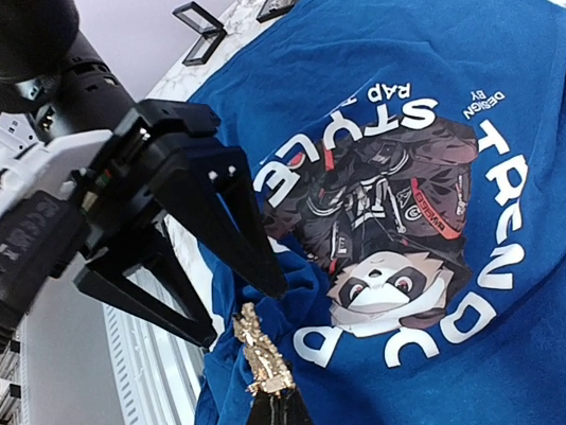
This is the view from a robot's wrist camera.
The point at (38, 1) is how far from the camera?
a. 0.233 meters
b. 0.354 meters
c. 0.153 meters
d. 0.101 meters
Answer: d
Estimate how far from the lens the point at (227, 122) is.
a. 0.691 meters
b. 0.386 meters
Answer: b
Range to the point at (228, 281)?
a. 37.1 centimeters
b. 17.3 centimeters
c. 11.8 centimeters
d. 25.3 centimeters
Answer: d
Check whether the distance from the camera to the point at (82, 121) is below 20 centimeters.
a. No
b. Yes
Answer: b
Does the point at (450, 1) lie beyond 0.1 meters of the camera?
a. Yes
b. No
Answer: a
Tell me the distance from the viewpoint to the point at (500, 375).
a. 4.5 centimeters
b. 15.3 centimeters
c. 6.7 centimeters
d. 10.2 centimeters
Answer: b
